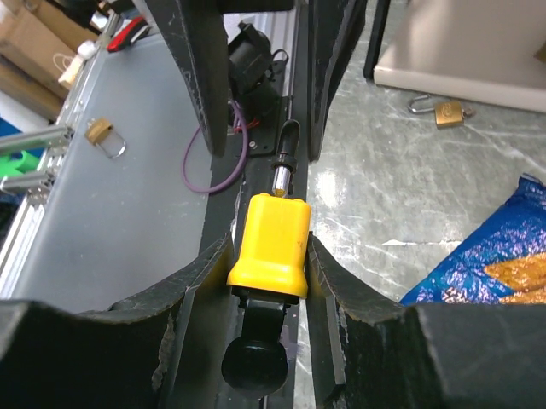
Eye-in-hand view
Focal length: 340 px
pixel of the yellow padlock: (272, 235)
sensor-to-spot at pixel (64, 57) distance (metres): 2.02
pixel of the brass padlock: (445, 111)
